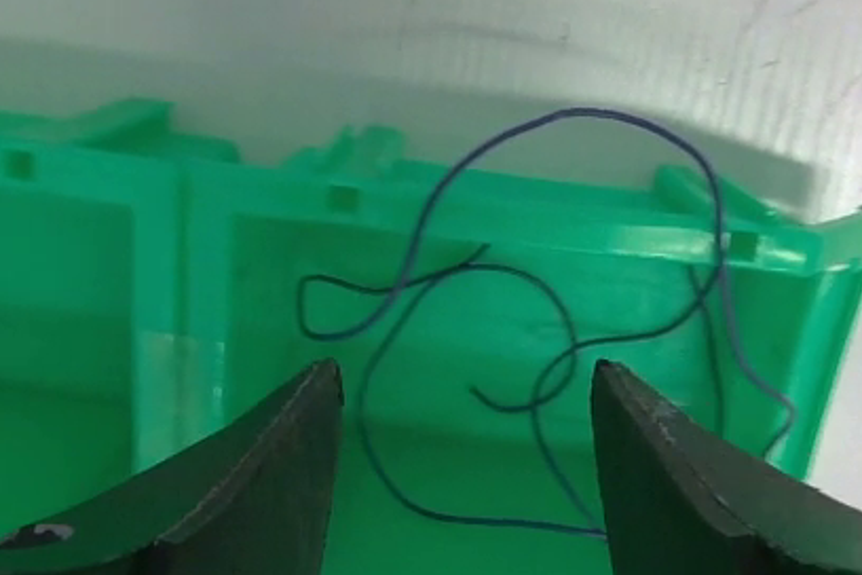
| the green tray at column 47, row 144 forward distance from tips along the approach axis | 2.2 inches |
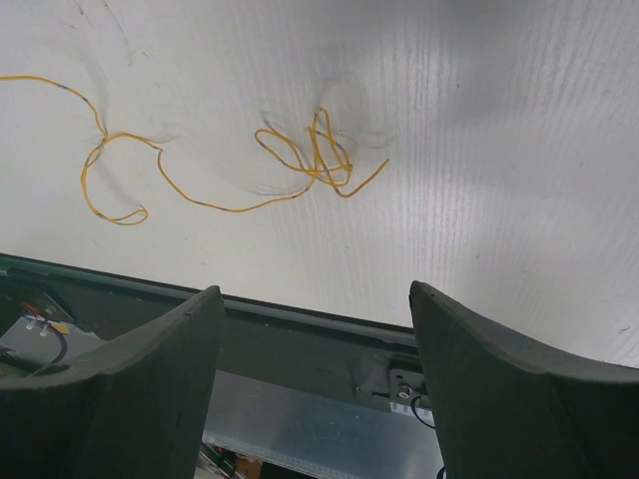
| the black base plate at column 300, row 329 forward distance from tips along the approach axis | 3.3 inches |
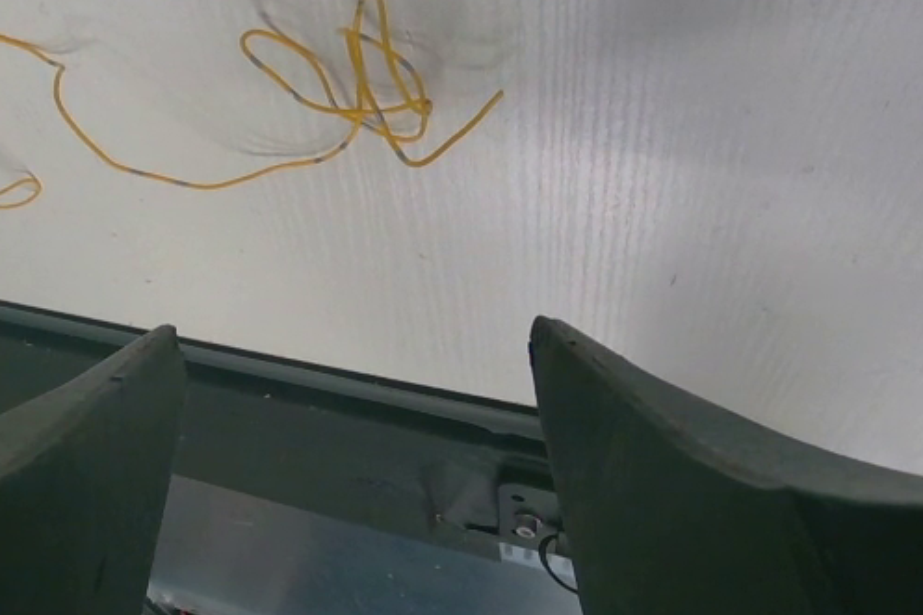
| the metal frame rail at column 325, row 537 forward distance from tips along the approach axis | 3.1 inches |
